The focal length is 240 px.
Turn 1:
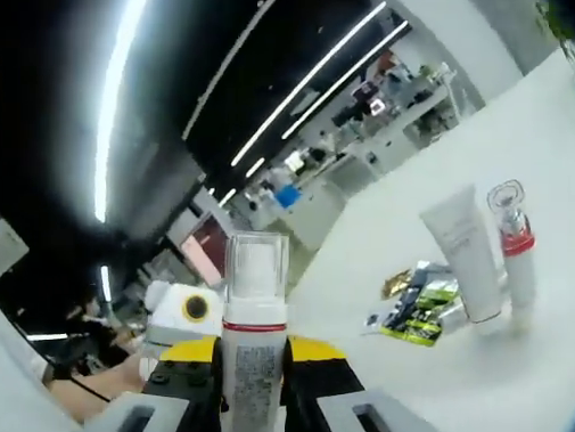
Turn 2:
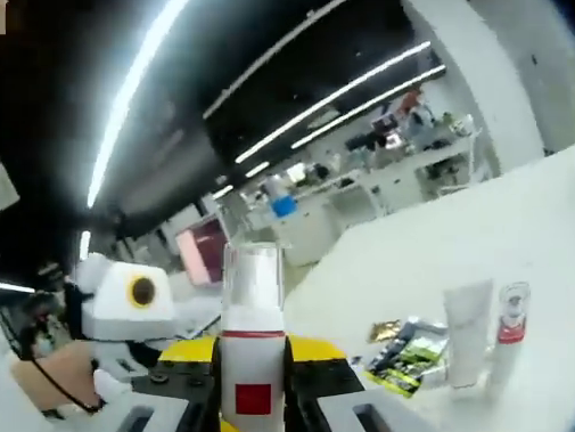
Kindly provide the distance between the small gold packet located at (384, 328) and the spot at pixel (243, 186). 5.13 m
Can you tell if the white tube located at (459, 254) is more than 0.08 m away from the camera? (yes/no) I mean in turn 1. yes
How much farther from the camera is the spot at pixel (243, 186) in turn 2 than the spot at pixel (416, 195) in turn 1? 4.65 m
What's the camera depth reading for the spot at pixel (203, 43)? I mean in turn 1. 2.15 m
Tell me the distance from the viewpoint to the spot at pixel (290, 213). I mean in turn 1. 3.08 m
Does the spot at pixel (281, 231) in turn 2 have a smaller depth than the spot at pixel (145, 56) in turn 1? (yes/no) no
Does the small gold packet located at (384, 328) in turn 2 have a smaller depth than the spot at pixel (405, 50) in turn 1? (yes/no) yes
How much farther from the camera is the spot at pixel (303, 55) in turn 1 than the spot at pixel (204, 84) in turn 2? 0.91 m
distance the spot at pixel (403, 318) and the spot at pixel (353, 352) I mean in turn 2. 0.13 m
